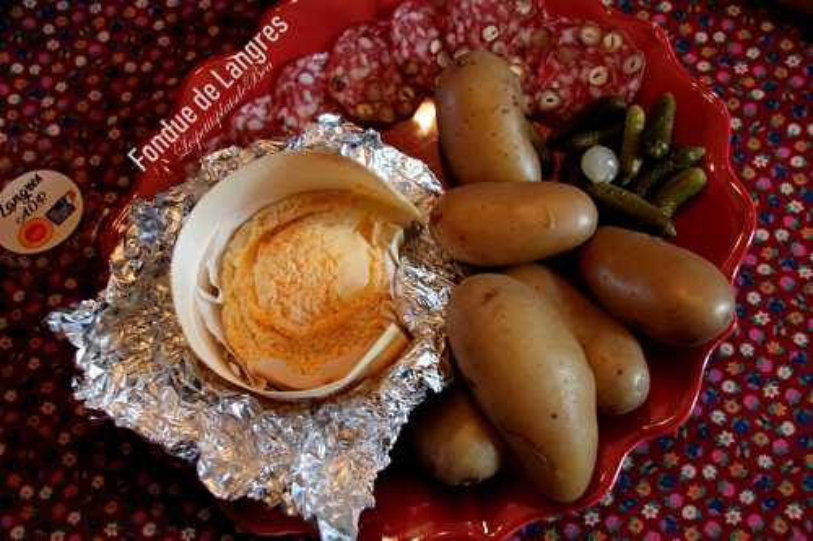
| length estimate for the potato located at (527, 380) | 92 mm. |
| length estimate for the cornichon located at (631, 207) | 45 mm. |
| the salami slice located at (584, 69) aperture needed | 52 mm. |
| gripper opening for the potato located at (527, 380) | 44 mm. |
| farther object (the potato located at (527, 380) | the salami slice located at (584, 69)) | The salami slice. |
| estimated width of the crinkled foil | 161 mm. |
